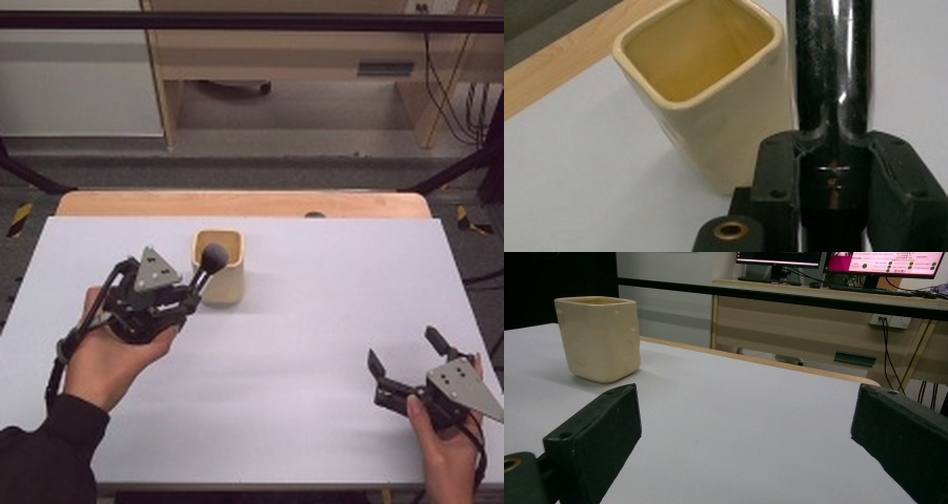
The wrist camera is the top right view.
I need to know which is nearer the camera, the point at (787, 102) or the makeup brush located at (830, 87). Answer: The makeup brush located at (830, 87)
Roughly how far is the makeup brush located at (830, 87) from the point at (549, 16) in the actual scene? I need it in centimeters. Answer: 171.1 cm
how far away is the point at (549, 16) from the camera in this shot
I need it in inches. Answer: 63.8 in
